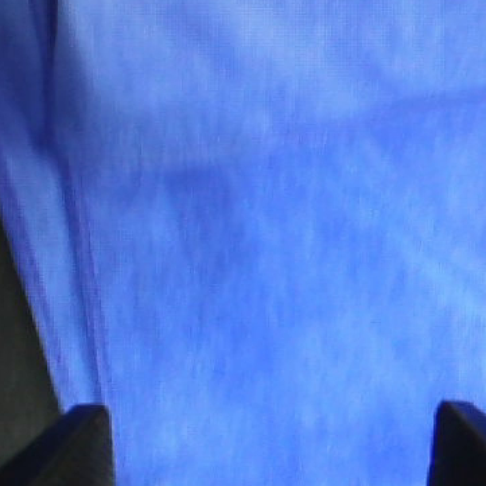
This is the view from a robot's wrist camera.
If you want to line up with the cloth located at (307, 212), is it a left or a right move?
right
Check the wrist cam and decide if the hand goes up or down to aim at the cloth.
up
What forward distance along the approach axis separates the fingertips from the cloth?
approximately 0.11 m
